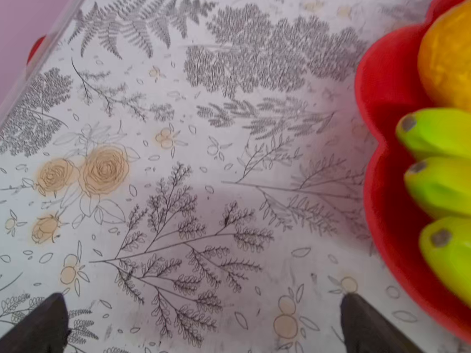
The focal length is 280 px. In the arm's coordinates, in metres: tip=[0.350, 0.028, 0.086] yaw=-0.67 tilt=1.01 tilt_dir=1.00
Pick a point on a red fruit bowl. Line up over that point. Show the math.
Red fruit bowl: at (390, 95)
Going straight down, the gripper lands at: (225, 315)
Offset right in the image ≈ 0.109 m
Offset up in the image ≈ 0.106 m
Image right, in the arm's axes = (cos(yaw), sin(yaw)) = (cos(-0.67), sin(-0.67)) = (0.784, -0.621)
Image up, in the arm's axes = (-sin(yaw), cos(yaw)) = (0.621, 0.784)
Move = offset right × image right + offset up × image up = 0.109 × (0.784, -0.621) + 0.106 × (0.621, 0.784) = (0.151, 0.015) m
New position = tip + move = (0.350, 0.028) + (0.151, 0.015) = (0.501, 0.043) m
Distance to move = √(0.151² + 0.015²) = 0.152 m
Lined up before the move (within 0.02 m)? 0.152 ≥ 0.02, so no
